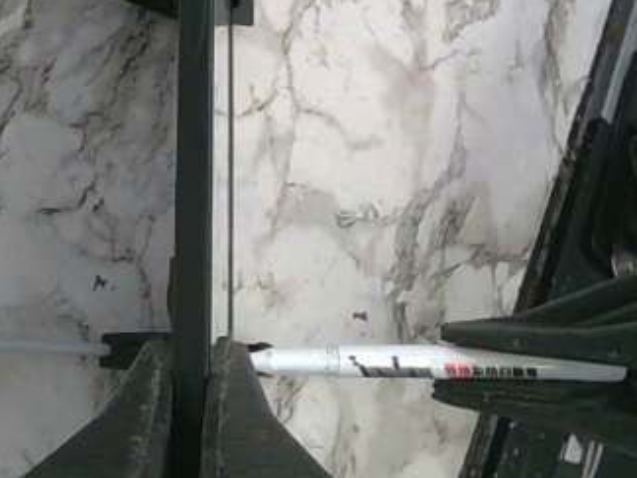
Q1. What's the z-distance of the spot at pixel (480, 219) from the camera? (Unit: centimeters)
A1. ~48.9 centimeters.

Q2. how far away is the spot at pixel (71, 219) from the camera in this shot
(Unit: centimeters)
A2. ~32.4 centimeters.

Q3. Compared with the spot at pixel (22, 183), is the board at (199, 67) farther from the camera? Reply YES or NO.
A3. NO.

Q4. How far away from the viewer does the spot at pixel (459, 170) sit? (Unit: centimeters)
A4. ~48.6 centimeters.

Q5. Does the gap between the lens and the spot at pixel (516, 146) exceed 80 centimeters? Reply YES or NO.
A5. NO.

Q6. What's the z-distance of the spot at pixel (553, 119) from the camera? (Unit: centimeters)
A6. ~56.0 centimeters.

